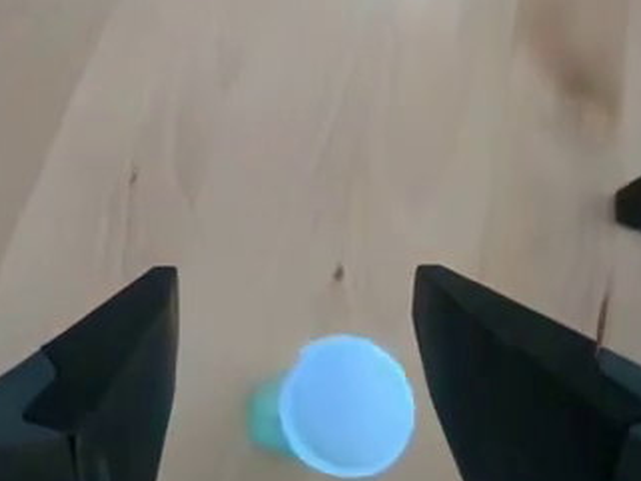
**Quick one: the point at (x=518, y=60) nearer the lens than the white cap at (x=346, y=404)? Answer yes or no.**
no

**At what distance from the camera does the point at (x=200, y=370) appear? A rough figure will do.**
185 millimeters

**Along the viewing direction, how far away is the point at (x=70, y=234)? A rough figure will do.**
186 millimeters

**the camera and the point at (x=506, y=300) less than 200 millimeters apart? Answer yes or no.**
yes

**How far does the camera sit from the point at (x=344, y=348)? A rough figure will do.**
134 millimeters

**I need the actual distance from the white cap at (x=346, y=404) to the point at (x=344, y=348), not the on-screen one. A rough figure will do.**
11 millimeters

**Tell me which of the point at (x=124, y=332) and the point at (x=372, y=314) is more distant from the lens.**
the point at (x=372, y=314)

